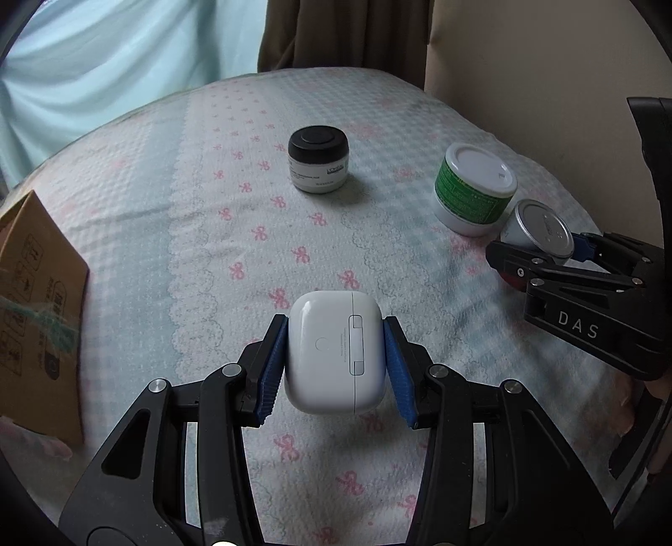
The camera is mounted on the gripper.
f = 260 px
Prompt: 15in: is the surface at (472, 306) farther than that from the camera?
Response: nope

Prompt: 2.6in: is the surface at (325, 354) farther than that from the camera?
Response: yep

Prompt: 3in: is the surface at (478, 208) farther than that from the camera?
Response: yep

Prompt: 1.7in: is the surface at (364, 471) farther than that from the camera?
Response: yep

